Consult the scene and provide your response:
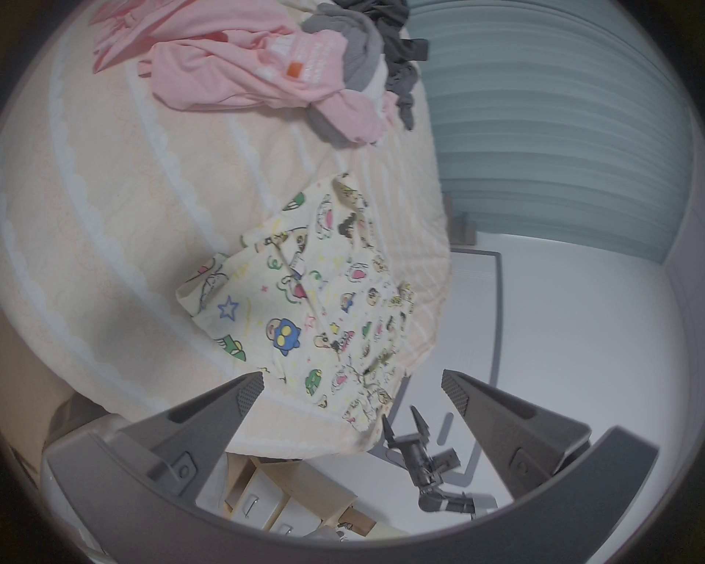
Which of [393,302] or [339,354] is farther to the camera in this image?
[393,302]

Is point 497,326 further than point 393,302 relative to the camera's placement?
Yes

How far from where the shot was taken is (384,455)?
0.66 m

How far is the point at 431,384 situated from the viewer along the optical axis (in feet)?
2.73

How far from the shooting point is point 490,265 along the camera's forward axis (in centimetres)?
118.9

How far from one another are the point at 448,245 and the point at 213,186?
100.7cm

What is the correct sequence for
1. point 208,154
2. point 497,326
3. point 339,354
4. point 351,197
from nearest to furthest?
point 208,154 < point 351,197 < point 339,354 < point 497,326

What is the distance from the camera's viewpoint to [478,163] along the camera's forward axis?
3.485 ft

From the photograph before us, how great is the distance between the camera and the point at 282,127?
7.09 inches

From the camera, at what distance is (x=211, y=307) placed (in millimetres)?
141

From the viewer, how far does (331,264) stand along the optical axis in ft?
0.90

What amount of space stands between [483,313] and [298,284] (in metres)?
1.15

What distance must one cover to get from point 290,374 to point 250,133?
0.976 ft

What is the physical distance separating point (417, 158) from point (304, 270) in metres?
0.69

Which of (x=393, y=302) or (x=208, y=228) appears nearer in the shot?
(x=208, y=228)

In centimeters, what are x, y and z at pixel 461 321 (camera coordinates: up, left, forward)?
(-22.8, -63.5, 99.2)

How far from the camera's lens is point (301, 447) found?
0.29m

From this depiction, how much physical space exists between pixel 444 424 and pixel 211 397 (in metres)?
0.99

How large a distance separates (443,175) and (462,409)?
5.390ft

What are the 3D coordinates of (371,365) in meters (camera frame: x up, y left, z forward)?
(-0.225, -0.054, 0.483)

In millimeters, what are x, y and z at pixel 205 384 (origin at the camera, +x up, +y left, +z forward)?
(-105, 149, 149)

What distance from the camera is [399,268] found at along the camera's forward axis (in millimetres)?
553

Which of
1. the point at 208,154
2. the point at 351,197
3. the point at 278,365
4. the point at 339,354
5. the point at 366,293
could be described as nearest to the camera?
the point at 208,154
